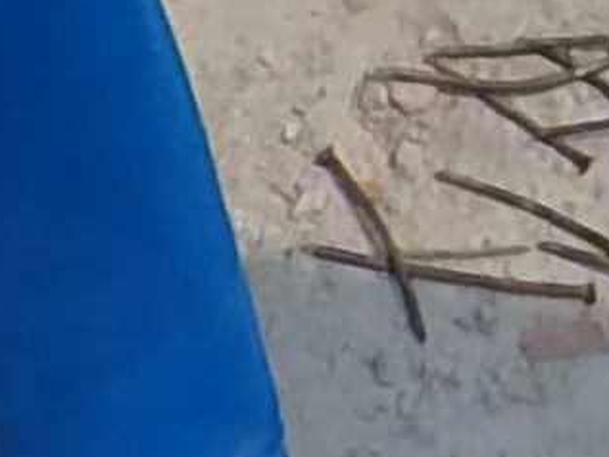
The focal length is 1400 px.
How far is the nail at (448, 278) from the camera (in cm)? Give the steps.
Edges: (303, 252), (595, 295)
Real span ~ 10.4 cm
Apparent span = sqrt((595 - 303)**2 + (295 - 252)**2) = 295 px
Depth = focal length * real span / apparent span = 1400 * 10.4 / 295 = 49.4 cm
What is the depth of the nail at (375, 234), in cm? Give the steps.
Edges: (322, 148), (426, 332)
Real span ~ 7.5 cm
Apparent span = sqrt((426 - 322)**2 + (332 - 148)**2) = 211 px
Depth = focal length * real span / apparent span = 1400 * 7.5 / 211 = 49.8 cm
